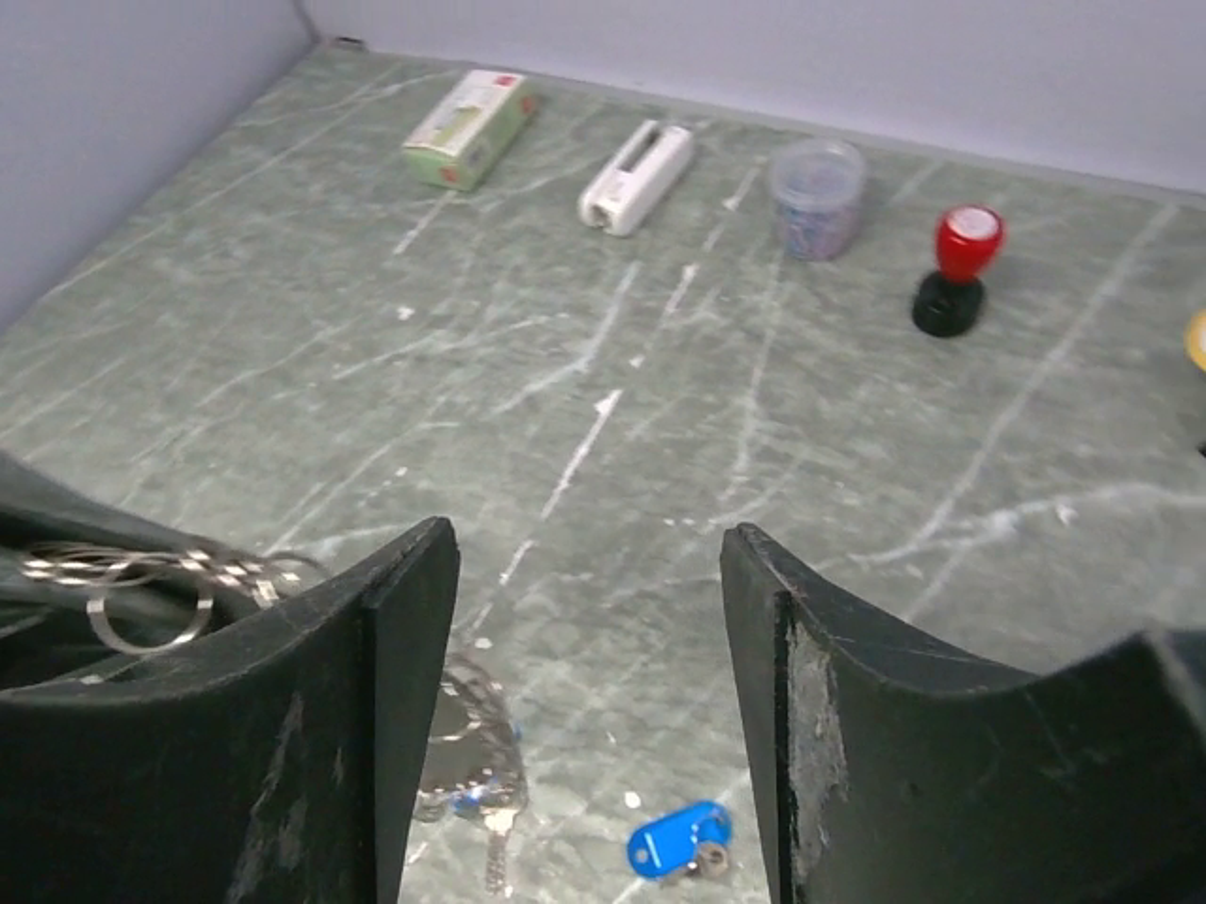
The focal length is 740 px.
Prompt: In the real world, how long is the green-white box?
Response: 0.12 m

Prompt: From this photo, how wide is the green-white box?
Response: 0.06 m

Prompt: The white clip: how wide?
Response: 0.05 m

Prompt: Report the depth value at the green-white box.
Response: 0.58 m

